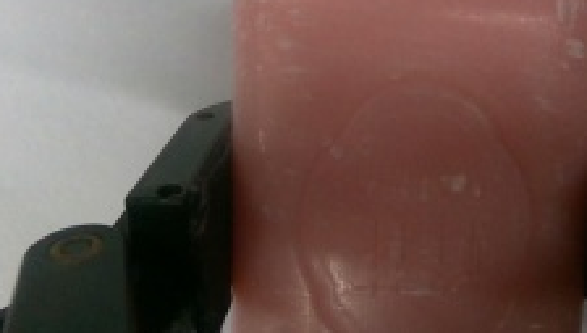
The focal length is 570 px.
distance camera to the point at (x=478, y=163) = 2.8 in
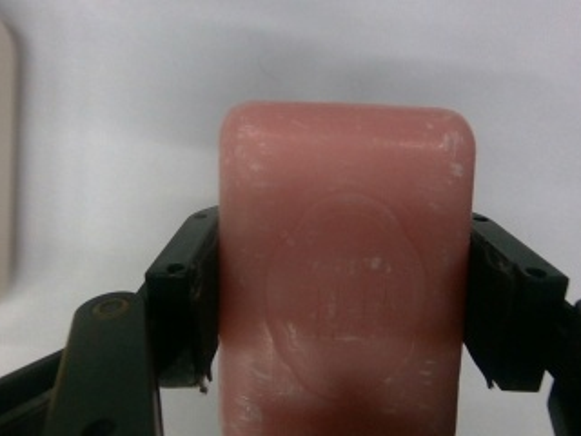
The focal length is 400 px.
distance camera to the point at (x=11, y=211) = 6.8 in
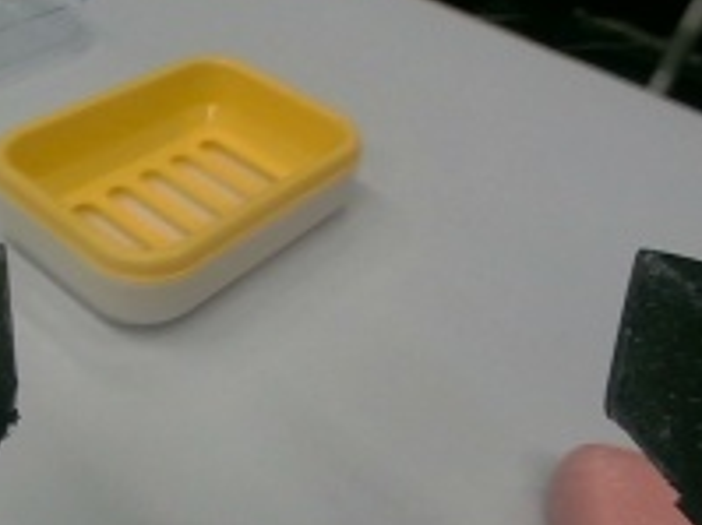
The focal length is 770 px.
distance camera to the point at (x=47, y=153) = 10.9 in
